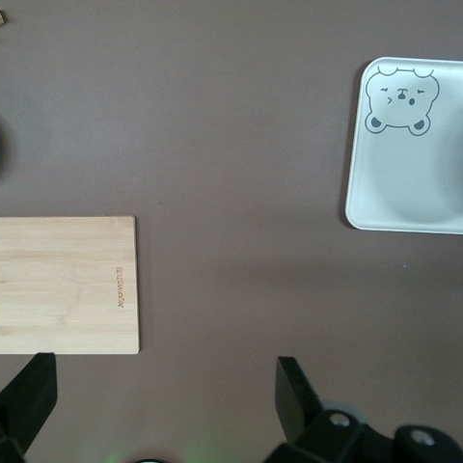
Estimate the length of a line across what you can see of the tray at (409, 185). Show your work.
Real size ≈ 27.0 cm
Edges: (420, 232), (428, 59)
Size in the image = √((428 - 420)² + (232 - 59)²) = 173 px
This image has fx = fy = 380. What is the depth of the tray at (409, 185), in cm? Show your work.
Depth = focal length × real size / size in the image = 380 × 27.0 / 173 = 59.3 cm
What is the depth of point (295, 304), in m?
0.642
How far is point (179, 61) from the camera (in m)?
0.569
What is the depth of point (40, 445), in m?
0.689
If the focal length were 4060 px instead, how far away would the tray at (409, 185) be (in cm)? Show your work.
Depth = focal length × real size / size in the image = 4060 × 27.0 / 173 = 633.6 cm
